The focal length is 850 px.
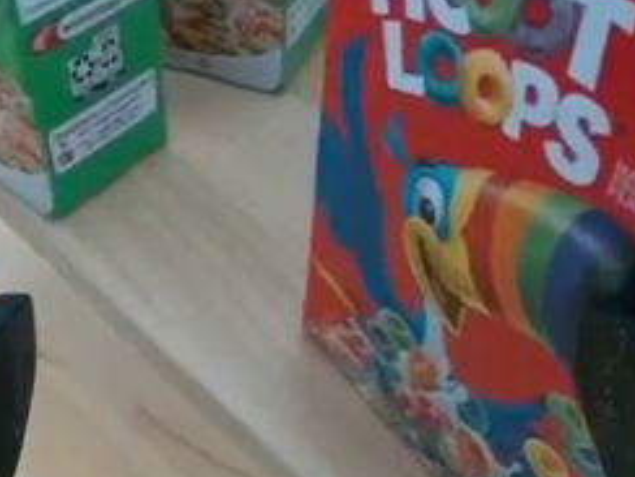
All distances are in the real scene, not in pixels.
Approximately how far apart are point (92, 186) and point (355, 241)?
0.091 meters

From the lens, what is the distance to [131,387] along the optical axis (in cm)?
35.9

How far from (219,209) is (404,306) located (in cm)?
8.3

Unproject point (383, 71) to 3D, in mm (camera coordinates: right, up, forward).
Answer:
(10, 26, 134)

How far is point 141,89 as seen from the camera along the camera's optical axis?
0.716 ft

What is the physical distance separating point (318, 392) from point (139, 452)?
0.175 m

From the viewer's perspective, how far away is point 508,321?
5.24 inches

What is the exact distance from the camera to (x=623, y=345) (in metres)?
0.099

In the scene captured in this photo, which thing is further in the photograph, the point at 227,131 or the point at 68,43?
the point at 227,131

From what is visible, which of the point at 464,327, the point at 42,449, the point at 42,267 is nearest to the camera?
the point at 464,327

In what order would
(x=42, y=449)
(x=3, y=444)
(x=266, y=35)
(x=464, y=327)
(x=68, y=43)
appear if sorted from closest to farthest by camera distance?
(x=3, y=444), (x=464, y=327), (x=68, y=43), (x=266, y=35), (x=42, y=449)

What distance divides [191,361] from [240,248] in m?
0.036

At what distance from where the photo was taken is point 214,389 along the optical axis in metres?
0.188

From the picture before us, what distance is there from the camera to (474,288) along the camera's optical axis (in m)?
0.137

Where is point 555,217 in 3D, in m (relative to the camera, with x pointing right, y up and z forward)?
(0.031, 0.003, 0.116)

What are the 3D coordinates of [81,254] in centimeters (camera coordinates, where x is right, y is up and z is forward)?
(-6.1, -0.4, 21.2)

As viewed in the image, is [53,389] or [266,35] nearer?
[266,35]

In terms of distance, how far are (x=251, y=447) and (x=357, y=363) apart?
0.097ft

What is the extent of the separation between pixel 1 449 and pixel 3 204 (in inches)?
5.93

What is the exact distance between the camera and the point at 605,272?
110mm

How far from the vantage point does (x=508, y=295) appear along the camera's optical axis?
0.427 feet

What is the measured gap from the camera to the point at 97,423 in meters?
0.346

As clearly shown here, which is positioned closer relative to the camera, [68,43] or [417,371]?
[417,371]
